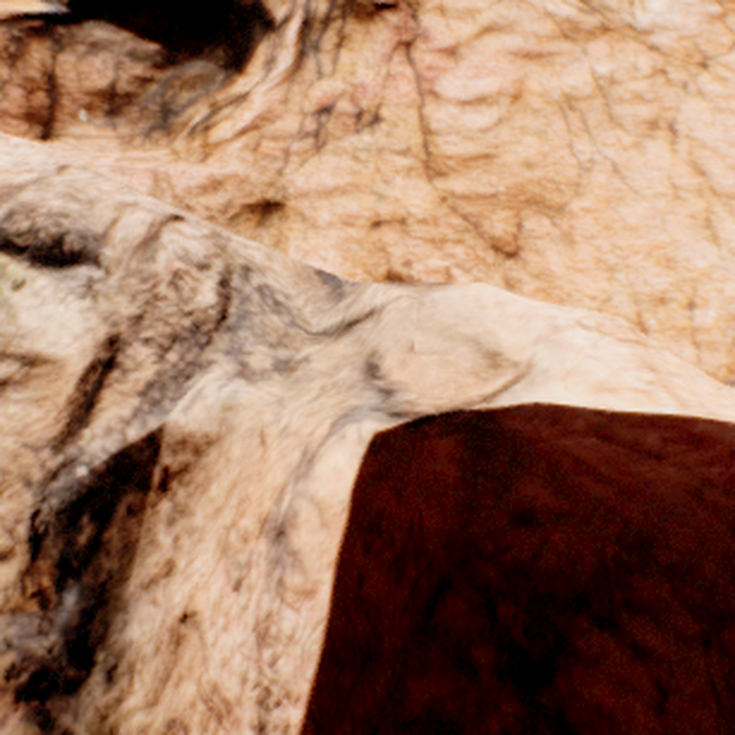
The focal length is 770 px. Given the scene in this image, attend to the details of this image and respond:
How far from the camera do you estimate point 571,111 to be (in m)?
11.0

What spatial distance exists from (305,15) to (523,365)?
10448mm

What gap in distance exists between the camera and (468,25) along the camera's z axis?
11.7m

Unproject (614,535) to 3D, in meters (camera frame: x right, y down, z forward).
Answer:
(0.60, 0.40, 1.88)

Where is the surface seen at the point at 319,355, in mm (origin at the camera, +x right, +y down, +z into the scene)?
(-255, -72, 4061)

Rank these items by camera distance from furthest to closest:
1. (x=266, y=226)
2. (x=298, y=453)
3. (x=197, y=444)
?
(x=266, y=226) > (x=197, y=444) > (x=298, y=453)

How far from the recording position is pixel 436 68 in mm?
11283

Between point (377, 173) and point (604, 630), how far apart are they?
29.8ft

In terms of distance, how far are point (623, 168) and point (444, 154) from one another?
2472mm

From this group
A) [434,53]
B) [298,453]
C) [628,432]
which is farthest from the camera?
[434,53]

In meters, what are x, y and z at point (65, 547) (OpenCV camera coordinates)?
(-1.36, 0.80, 3.48)

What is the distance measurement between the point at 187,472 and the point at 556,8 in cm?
1136

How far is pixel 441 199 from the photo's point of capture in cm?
997

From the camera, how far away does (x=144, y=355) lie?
3.98m

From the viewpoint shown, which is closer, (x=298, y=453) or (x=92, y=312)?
(x=298, y=453)

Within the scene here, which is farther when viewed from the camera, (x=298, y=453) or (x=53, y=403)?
(x=53, y=403)

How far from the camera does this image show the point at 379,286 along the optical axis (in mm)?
4120

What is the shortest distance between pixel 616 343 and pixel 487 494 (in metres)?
1.18

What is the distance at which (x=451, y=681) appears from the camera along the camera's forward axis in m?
2.13

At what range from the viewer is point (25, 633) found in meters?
3.35

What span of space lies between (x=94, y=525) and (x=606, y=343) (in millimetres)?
2403

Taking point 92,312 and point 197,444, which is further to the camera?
point 92,312

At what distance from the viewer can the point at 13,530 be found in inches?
137
